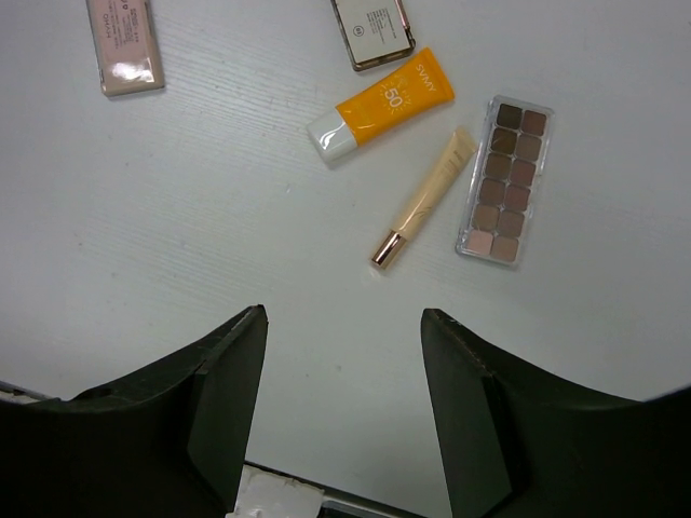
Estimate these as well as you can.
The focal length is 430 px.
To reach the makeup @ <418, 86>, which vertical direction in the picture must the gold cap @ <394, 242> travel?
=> Up
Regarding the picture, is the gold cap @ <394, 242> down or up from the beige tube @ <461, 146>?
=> Down
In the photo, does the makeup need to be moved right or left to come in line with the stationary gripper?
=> Left
